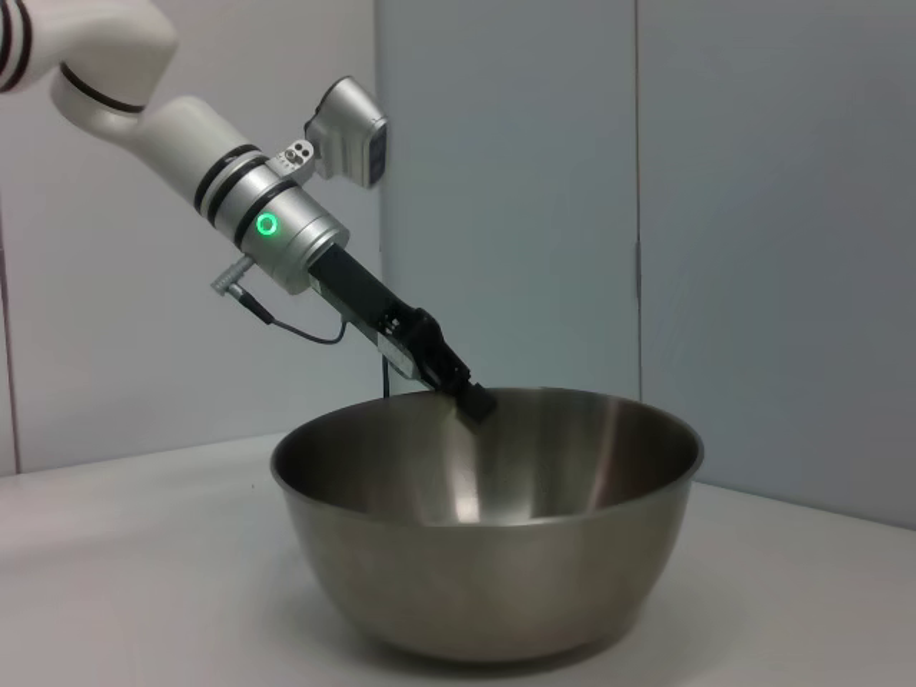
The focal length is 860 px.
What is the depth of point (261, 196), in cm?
51.8
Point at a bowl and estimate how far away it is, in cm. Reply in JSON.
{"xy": [513, 537], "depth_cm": 34.8}
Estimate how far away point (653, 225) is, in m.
0.71
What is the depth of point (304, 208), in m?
0.53
